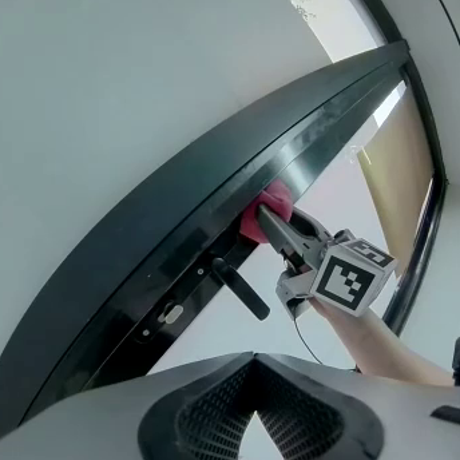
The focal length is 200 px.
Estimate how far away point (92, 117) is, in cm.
20.2
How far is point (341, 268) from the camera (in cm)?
23.1
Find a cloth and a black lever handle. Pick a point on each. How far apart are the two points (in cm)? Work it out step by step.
Cloth: pixel (280, 194), depth ≈ 30.7 cm
Black lever handle: pixel (237, 286), depth ≈ 27.3 cm
Offset in the image plane ≈ 14.9 cm
Depth offset = 30.7 - 27.3 = 3.4 cm
Straight-line distance = √(offset in the image plane² + depth offset²) = √(14.9² + 3.4²) = 15.3 cm
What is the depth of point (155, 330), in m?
0.25
